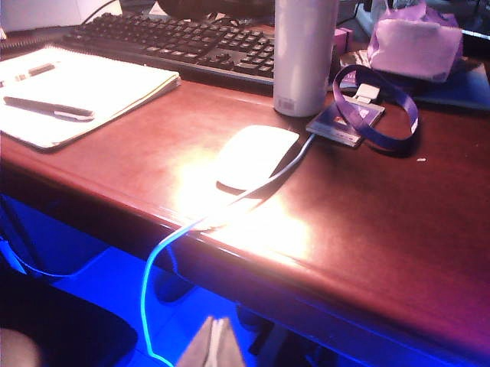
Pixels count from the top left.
**Question:** Compute the distance along the gripper's forward axis from the finger tips to the computer mouse near (253, 154).
**Answer:** Roughly 23.9 centimeters

**Question:** Are you pointing at the computer mouse near (253, 154) closely enough that the miss is under 2 centimeters?
**Answer:** Nope

